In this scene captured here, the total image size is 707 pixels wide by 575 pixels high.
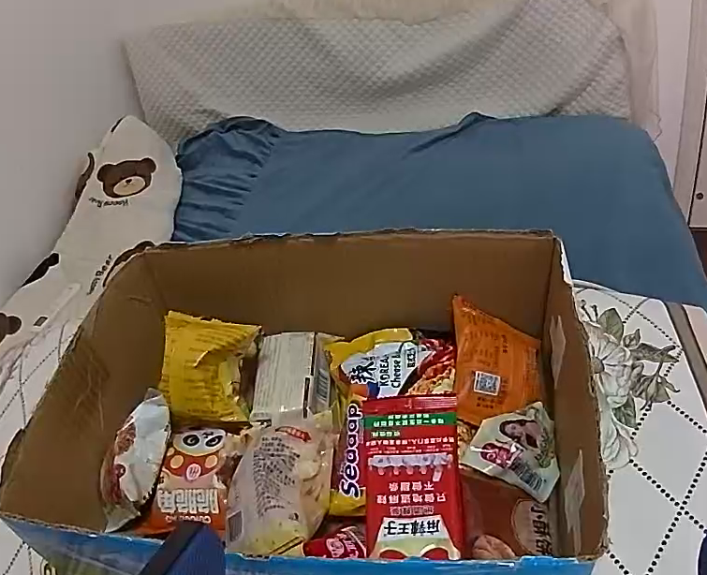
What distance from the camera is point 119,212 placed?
128.7 centimetres

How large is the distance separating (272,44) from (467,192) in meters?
0.72

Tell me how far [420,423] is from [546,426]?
3.16 inches

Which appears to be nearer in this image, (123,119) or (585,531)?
(585,531)

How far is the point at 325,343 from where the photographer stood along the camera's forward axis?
44.1 centimetres

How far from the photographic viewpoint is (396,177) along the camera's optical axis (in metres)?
1.31

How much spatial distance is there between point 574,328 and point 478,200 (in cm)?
90.5

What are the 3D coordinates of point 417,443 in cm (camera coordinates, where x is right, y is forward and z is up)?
(3.5, 32.0, -8.9)

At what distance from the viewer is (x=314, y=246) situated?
0.41 m

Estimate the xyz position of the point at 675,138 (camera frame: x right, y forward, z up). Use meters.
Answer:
(0.930, 1.482, 0.473)

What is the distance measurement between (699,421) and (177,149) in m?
1.63

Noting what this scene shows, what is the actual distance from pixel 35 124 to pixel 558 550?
1440 mm

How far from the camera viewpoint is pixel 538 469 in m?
0.31

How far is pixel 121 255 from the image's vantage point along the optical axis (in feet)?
4.05

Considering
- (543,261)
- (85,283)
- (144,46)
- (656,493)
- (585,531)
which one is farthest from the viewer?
(144,46)

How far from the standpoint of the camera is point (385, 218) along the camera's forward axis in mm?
1193

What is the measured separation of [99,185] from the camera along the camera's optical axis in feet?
4.34

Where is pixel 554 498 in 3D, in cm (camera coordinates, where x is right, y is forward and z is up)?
(11.7, 31.0, -12.5)

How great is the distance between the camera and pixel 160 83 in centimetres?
158.3

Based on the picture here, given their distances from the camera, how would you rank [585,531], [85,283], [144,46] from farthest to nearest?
1. [144,46]
2. [85,283]
3. [585,531]

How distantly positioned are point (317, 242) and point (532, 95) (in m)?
1.22

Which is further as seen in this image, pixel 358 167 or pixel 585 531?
pixel 358 167

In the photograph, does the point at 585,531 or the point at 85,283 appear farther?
the point at 85,283
